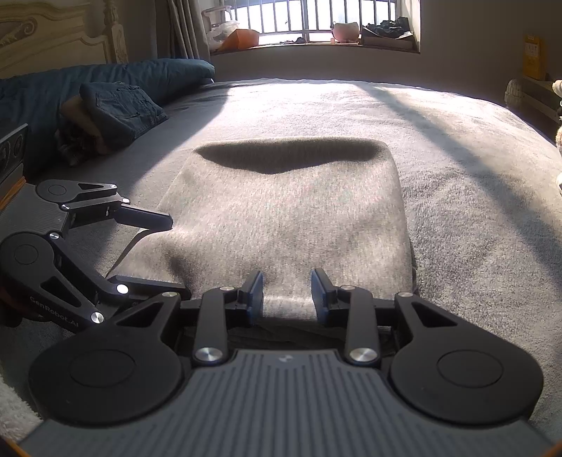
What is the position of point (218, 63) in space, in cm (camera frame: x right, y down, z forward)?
(-49.7, -112.9, 163.8)

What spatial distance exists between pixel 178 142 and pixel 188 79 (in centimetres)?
59.7

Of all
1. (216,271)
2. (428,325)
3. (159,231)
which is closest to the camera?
(428,325)

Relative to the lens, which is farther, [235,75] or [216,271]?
[235,75]

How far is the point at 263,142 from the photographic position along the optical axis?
0.923ft

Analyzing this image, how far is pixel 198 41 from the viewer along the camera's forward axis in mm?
1454

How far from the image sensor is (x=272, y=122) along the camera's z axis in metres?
0.518

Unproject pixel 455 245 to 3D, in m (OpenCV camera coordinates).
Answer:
(0.169, 0.026, 0.223)

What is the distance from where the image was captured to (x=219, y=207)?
0.230 m

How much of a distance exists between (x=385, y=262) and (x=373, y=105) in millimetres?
559

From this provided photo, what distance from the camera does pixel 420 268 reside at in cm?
20.9

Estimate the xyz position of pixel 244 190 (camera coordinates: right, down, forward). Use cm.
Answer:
(-3.9, -2.7, 24.5)

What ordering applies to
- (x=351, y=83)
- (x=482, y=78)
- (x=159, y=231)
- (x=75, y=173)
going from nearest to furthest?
(x=159, y=231)
(x=75, y=173)
(x=351, y=83)
(x=482, y=78)

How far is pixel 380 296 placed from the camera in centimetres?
14.2

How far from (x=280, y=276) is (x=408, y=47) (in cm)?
180.7

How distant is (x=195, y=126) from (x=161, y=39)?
1.439 meters

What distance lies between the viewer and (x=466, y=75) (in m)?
1.157

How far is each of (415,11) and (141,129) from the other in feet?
5.796

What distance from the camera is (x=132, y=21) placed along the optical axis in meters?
1.128

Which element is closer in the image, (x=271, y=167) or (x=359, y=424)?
(x=359, y=424)

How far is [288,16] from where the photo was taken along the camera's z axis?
187.9 cm

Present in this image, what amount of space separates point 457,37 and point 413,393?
1.812 meters

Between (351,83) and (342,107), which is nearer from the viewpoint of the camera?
(342,107)
